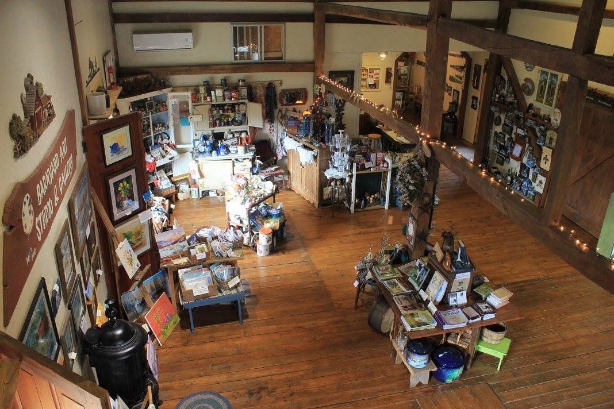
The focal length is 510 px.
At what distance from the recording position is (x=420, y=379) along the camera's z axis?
5.79 meters

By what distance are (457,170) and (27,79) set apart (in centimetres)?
435

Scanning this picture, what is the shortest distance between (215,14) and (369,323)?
6.52 m

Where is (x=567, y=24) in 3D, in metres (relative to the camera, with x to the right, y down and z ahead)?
(4.62, -3.20, 9.02)

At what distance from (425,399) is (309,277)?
2.67 meters

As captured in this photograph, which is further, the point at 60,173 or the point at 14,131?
the point at 60,173

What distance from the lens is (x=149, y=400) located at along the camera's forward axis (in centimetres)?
395

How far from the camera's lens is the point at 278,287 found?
24.5 ft

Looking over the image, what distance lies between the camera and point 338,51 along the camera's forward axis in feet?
34.7

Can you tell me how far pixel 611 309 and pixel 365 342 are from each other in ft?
11.6

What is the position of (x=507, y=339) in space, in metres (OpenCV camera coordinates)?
(2.36, 1.59, 5.99)

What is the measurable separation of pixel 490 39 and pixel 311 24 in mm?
5850

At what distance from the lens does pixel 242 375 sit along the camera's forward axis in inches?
230

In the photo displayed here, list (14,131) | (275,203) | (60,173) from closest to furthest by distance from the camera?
(14,131), (60,173), (275,203)

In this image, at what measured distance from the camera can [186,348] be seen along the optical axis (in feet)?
20.5

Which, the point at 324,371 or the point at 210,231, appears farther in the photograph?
the point at 210,231

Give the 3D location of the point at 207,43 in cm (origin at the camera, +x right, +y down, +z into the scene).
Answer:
(-193, -312, 984)

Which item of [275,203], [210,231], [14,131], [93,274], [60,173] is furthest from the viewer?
[275,203]

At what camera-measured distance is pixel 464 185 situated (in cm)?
1106

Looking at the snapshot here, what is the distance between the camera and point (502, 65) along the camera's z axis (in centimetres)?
1038

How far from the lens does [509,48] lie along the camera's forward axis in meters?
4.75

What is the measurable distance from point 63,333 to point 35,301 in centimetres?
66

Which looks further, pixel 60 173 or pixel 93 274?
pixel 93 274
